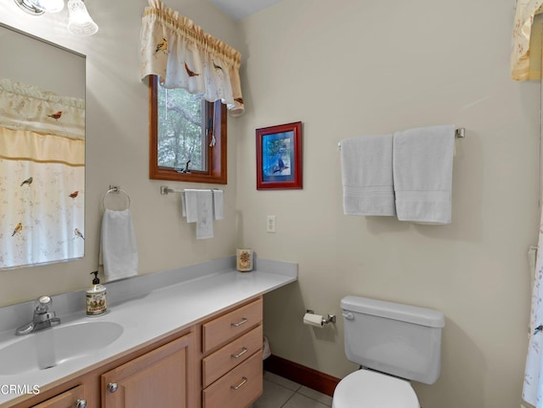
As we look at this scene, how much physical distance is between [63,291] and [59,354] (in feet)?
0.91

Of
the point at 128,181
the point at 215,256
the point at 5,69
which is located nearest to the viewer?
the point at 5,69

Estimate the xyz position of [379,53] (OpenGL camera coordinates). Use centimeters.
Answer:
(61, 86, -172)

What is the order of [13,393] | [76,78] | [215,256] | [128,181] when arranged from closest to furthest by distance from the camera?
[13,393] → [76,78] → [128,181] → [215,256]

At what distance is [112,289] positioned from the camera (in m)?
1.47

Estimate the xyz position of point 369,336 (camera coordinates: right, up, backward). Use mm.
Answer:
(522, -708, -1600)

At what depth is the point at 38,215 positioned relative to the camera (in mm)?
1198

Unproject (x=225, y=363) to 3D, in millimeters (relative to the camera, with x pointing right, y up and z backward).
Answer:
(-225, -776, -1430)

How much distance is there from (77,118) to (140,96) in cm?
40

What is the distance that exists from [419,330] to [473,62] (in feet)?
4.38

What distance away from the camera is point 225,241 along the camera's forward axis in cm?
218

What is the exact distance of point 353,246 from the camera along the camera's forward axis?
1807 mm

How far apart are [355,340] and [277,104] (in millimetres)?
1568

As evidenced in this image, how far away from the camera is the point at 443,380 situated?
1574 millimetres

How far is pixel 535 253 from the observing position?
1.33 metres

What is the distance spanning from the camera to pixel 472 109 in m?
1.49

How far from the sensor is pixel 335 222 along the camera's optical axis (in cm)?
187

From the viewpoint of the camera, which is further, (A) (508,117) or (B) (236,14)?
(B) (236,14)

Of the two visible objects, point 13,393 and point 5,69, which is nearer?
point 13,393

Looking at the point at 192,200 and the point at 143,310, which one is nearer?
the point at 143,310

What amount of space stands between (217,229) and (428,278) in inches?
52.8

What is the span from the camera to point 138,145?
1.61m

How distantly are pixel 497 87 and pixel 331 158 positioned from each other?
2.81 ft
